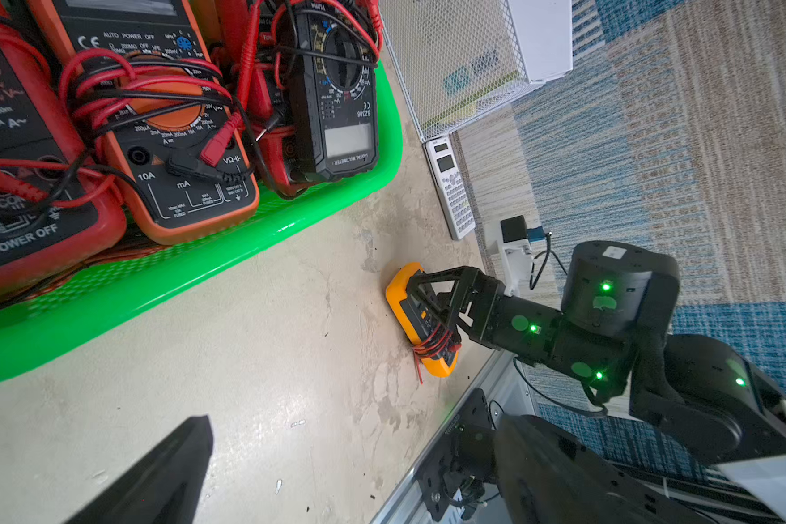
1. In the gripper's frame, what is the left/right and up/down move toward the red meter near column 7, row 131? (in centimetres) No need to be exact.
16 centimetres left; 8 centimetres up.
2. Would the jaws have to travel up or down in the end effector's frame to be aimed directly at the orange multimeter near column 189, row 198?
Up.
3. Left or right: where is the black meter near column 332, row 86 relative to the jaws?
Left.
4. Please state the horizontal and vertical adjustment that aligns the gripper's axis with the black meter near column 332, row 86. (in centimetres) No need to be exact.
2 centimetres left; 9 centimetres up.
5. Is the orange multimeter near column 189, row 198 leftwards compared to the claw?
Yes.
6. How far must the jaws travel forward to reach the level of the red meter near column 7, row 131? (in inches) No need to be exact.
3 inches.
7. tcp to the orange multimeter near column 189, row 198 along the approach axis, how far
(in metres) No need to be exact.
0.11 metres.
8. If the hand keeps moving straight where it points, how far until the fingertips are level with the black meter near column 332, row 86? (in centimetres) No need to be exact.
16 centimetres.
